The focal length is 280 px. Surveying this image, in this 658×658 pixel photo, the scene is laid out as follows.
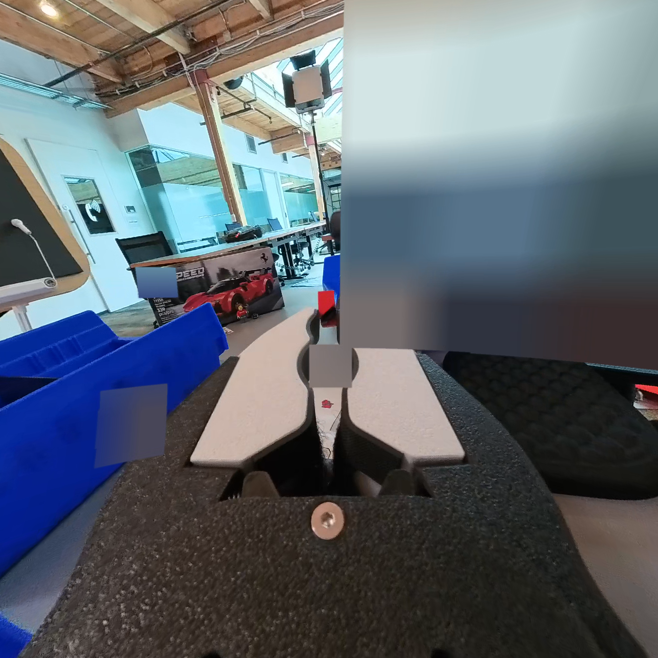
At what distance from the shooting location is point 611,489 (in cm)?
16.2

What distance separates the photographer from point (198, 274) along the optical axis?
568 mm

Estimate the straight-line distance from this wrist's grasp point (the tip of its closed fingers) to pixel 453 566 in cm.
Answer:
11.2

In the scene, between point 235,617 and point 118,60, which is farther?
point 118,60

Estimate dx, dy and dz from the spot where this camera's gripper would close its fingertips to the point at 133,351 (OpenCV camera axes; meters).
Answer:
(-0.179, 0.029, 0.109)

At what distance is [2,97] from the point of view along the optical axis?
3.287 m

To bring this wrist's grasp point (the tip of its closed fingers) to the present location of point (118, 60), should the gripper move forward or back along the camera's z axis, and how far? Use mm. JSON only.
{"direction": "forward", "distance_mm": 3762}

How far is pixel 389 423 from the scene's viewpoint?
0.072 meters

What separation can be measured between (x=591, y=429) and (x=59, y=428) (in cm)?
37.9

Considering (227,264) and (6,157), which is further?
(227,264)

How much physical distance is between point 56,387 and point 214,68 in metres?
5.255

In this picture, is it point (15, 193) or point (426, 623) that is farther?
point (15, 193)

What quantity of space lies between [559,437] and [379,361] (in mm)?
182

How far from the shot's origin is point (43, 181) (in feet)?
11.992

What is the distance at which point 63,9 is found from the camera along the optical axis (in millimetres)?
3045

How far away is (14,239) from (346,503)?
544 mm

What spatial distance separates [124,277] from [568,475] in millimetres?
5728

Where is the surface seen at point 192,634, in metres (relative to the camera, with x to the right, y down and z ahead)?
(-0.019, 0.042, 0.038)

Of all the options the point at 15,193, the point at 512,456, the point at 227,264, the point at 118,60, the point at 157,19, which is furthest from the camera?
the point at 118,60

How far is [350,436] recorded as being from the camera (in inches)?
2.79

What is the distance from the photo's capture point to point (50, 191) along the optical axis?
12.271ft

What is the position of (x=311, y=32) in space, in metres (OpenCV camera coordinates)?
(-0.214, -3.594, 3.349)

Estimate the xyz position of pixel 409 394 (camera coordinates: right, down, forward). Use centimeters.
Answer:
(2.3, 1.9, 8.0)

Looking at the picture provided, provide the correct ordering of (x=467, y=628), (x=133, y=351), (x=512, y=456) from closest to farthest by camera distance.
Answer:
(x=467, y=628) < (x=512, y=456) < (x=133, y=351)

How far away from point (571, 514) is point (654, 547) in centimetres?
3.2

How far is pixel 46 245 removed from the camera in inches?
15.57

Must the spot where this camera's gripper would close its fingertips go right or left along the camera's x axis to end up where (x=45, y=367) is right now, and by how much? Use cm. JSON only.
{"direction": "left", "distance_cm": 36.1}
